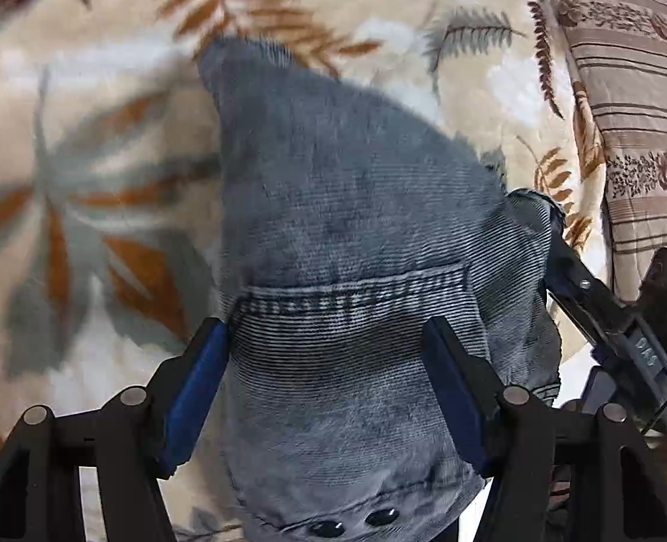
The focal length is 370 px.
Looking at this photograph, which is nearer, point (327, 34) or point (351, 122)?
point (351, 122)

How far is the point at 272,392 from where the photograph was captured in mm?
118

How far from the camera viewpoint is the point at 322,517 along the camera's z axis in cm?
12.0

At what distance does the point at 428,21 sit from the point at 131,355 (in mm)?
334

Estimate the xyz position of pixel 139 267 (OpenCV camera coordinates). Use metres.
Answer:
(-0.088, 0.000, 0.149)

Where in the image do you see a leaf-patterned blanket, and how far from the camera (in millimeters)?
(47, 90), 123 millimeters

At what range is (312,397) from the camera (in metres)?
0.118

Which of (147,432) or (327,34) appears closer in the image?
(147,432)

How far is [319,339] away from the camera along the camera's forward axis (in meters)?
0.116

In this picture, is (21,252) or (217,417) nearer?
(21,252)

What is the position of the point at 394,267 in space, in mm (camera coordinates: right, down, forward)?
(21, -1, 124)

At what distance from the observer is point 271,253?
0.378 feet

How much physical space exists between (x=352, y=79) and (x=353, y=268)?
15.2cm

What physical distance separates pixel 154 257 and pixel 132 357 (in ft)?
0.156

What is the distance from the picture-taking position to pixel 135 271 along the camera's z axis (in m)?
0.148

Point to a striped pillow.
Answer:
(639, 107)

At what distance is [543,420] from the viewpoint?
0.220ft

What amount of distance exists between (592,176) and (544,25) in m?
0.251

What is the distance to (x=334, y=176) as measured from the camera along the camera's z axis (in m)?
0.122
